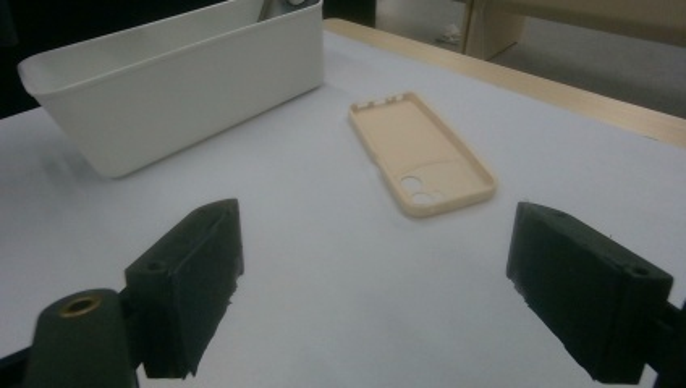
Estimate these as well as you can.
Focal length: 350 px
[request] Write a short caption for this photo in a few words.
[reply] Gripper facing a phone case on a table
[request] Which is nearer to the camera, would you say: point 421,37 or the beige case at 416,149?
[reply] The beige case at 416,149
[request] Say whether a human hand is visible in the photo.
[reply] No, there's no human hand in view.
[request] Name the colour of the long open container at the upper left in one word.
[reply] White
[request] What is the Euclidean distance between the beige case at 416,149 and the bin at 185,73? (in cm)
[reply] 22.1 cm
